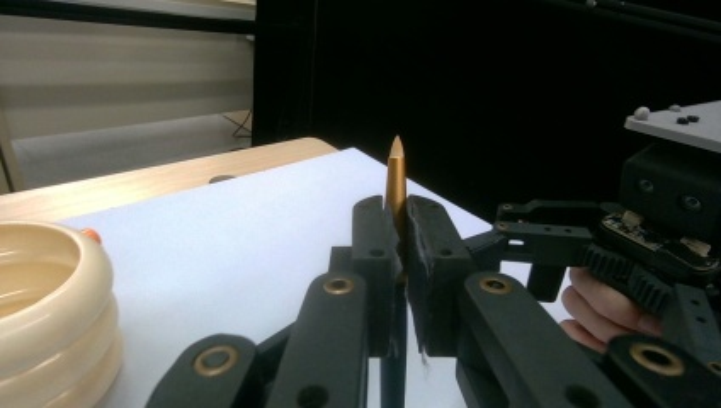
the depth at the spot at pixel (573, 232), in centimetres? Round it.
The depth is 19 cm.

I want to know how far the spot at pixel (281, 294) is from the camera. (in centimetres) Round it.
35 cm from the camera.

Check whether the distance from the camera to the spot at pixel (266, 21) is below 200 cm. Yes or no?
Yes.

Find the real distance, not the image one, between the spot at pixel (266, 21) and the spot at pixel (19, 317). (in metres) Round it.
Around 1.32 m, point to point.

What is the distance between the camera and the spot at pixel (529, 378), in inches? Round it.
2 in from the camera.

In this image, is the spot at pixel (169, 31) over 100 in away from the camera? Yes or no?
No.

